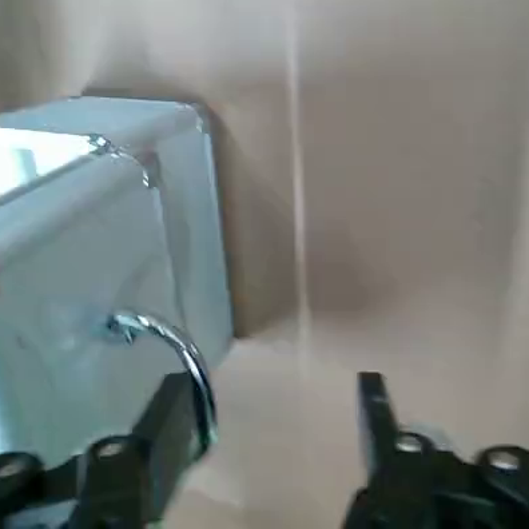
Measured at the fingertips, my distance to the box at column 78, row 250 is 163 millimetres.
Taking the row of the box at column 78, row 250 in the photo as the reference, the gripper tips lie below it.
